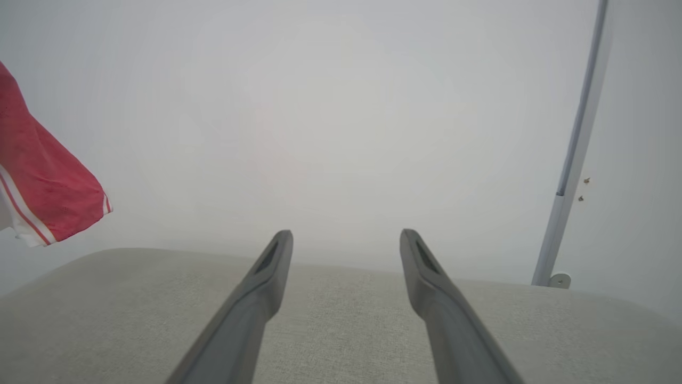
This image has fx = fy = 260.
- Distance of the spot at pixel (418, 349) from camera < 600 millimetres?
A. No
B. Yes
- B.
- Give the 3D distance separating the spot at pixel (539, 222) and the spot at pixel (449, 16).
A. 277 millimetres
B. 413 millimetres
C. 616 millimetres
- B.
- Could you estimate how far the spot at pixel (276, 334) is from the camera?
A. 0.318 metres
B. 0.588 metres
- A.
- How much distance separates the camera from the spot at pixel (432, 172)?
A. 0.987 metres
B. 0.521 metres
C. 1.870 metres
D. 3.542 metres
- B.
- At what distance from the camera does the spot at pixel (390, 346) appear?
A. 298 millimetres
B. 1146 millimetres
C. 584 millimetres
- A.
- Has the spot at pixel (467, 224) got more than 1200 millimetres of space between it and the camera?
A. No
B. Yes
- A.
